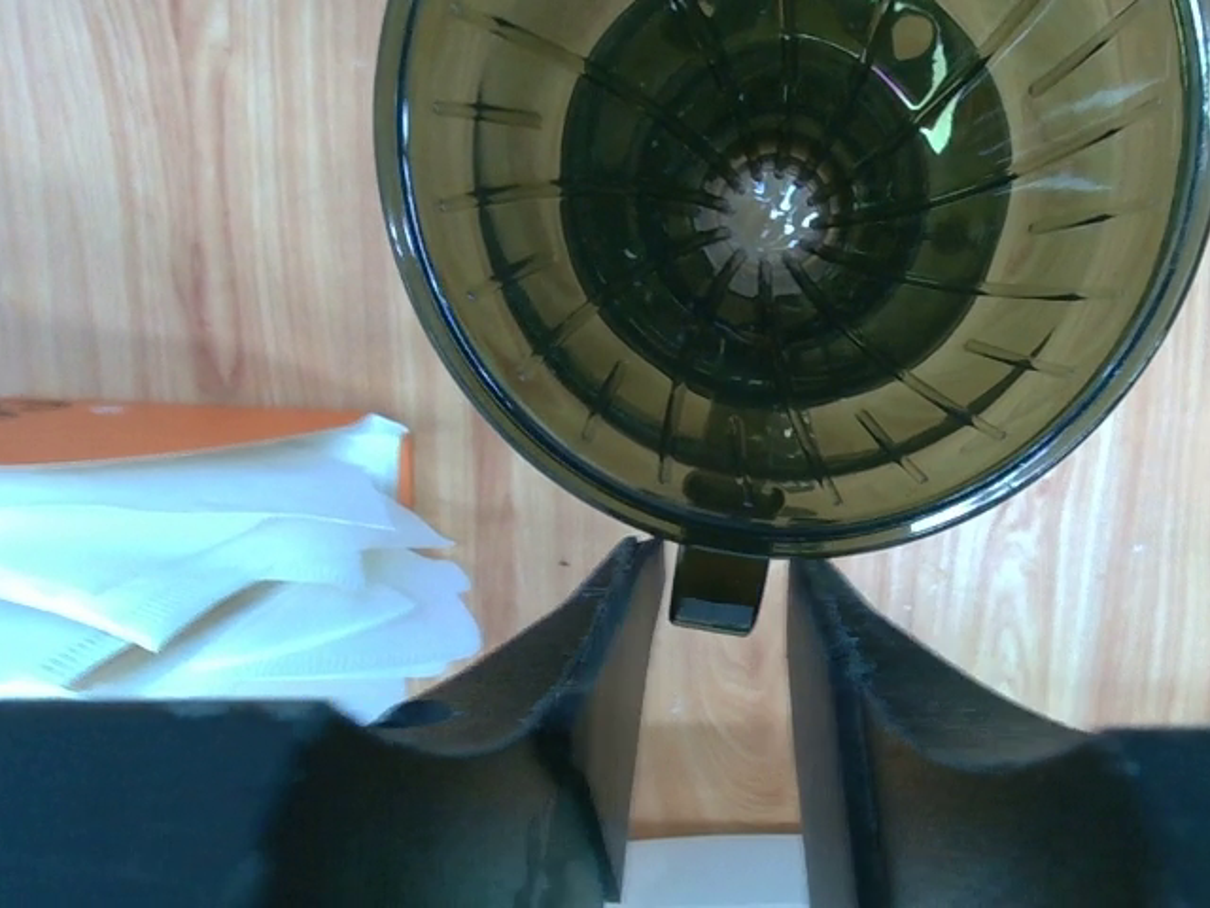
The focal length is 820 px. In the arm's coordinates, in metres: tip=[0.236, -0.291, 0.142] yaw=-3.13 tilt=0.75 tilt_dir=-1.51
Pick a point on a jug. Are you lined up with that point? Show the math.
Jug: pixel (796, 231)
Spot straight below the gripper: (717, 557)
Offset right in the image ≈ 0.016 m
Offset up in the image ≈ 0.066 m
Image right, in the arm's axes = (cos(yaw), sin(yaw)) = (cos(-3.13), sin(-3.13)) = (-1.000, -0.012)
Image up, in the arm's axes = (-sin(yaw), cos(yaw)) = (0.012, -1.000)
Move = offset right × image right + offset up × image up = 0.016 × (-1.000, -0.012) + 0.066 × (0.012, -1.000) = (-0.015, -0.066) m
Target = tip + move = (0.236, -0.291) + (-0.015, -0.066) = (0.221, -0.357) m
Length of the move = √((-0.015)² + (-0.066)²) = 0.068 m
Lined up (within 0.02 m)? 0.068 ≥ 0.02, so no
